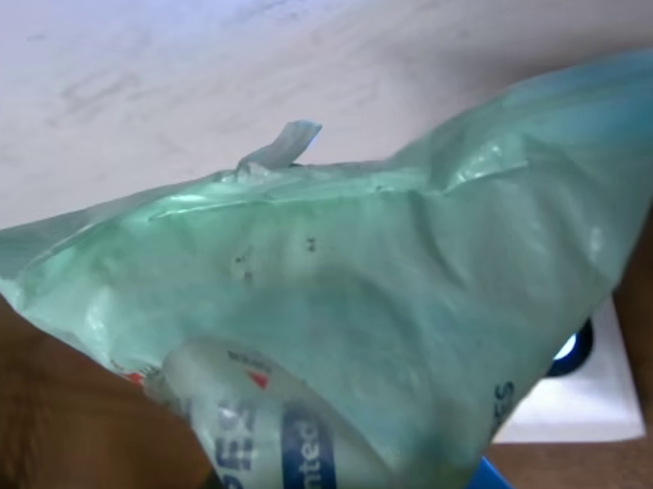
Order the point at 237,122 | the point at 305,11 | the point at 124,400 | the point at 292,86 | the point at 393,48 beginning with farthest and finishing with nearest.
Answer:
the point at 124,400
the point at 237,122
the point at 292,86
the point at 393,48
the point at 305,11

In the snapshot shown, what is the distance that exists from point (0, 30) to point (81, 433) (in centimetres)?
33.0

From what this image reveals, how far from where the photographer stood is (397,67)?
0.756 feet

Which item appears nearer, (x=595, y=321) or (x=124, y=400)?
(x=595, y=321)

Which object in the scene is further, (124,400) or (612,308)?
(124,400)

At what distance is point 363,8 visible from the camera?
0.648ft

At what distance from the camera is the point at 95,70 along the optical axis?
22.9 cm

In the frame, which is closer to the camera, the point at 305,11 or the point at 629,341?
the point at 305,11

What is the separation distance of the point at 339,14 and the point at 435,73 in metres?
0.06

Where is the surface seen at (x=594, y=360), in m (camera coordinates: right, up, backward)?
(0.125, -0.054, -0.224)

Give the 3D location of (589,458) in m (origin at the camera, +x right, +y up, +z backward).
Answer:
(0.118, -0.096, -0.214)

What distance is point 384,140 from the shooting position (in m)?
0.29

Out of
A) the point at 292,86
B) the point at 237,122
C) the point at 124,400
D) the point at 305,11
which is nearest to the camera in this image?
the point at 305,11

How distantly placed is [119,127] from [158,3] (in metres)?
0.10

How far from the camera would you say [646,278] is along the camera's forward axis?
0.23 m

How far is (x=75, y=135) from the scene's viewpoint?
276 millimetres

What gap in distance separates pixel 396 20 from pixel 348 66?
0.109 feet

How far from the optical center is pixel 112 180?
12.76 inches

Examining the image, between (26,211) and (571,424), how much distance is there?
0.39 m

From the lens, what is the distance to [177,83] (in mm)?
238

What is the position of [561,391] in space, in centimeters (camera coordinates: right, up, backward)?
(11.1, -6.9, -22.6)

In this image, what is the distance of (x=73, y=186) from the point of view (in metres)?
0.33

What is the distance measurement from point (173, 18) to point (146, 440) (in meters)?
0.30
